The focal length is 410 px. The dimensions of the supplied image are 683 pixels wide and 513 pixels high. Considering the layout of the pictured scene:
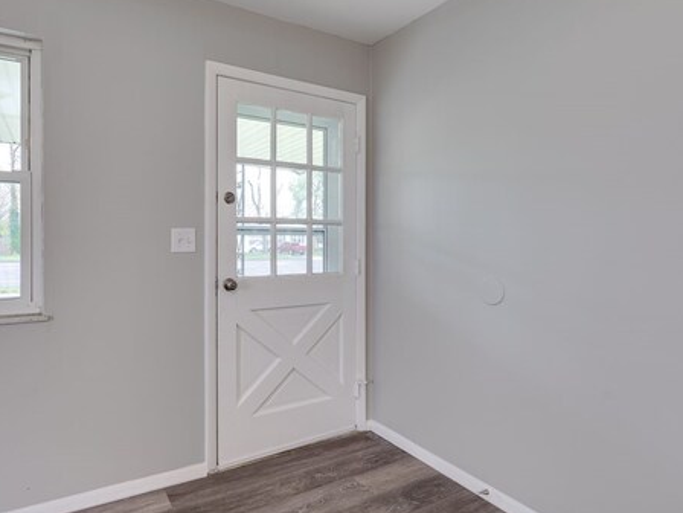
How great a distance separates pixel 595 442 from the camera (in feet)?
5.72

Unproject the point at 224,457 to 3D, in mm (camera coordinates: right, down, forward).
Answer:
(-647, 1088, 2178)

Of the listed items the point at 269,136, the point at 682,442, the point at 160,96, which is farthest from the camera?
the point at 269,136

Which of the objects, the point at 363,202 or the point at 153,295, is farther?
the point at 363,202

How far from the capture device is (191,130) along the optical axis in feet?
6.53

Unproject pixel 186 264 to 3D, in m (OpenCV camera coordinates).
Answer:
(-0.81, 0.04, 2.02)

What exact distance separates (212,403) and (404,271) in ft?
4.36

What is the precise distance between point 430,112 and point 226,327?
1.64 meters

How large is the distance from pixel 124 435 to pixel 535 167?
7.43ft

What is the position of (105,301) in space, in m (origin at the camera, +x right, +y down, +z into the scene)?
(-1.12, 0.21, 1.79)

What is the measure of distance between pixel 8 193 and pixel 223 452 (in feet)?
5.47

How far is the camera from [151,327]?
193 centimetres

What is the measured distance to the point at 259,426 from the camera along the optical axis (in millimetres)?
2305

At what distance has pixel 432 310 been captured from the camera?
2350 millimetres

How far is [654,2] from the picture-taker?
5.03ft

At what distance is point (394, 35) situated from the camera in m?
2.51

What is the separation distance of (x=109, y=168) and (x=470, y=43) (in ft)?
6.17

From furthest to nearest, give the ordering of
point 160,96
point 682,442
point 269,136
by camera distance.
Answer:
point 269,136, point 160,96, point 682,442

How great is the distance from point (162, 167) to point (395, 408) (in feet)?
6.43

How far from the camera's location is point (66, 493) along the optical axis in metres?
1.74

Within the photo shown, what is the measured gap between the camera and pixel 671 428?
5.11ft

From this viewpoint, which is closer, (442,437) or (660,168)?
(660,168)

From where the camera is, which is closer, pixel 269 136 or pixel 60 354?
pixel 60 354
